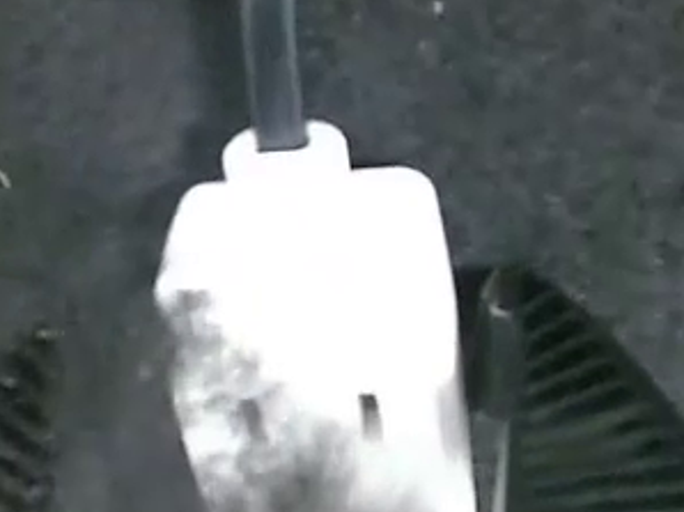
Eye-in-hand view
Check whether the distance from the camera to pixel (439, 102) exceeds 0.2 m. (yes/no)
No
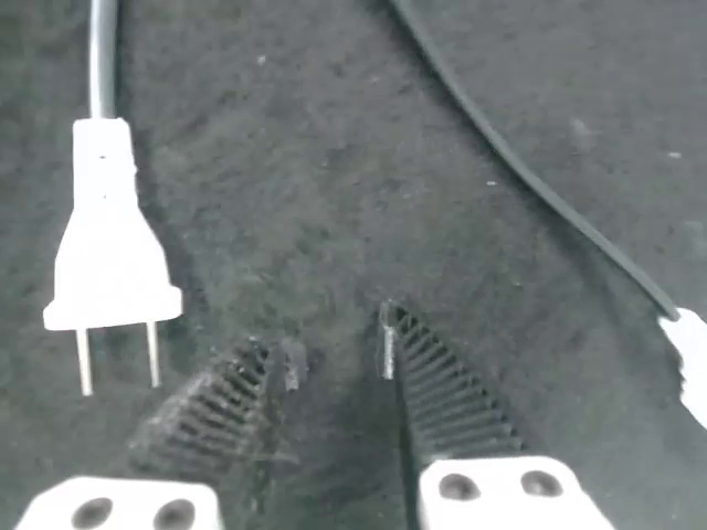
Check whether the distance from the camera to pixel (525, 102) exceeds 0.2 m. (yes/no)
No
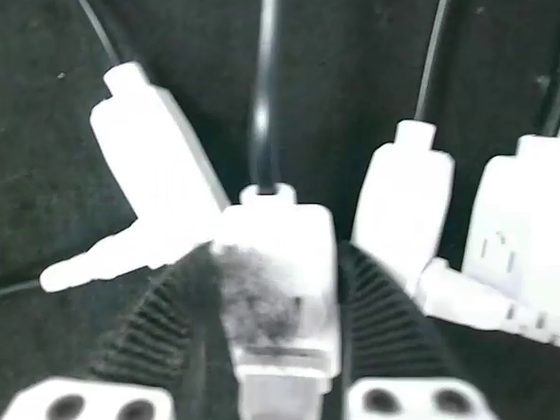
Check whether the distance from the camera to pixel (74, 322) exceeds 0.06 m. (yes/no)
Yes
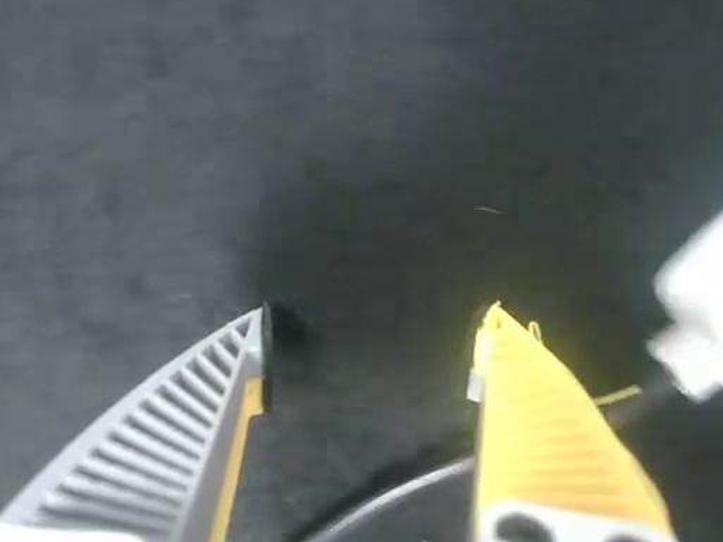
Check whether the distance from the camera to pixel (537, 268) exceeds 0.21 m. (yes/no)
No
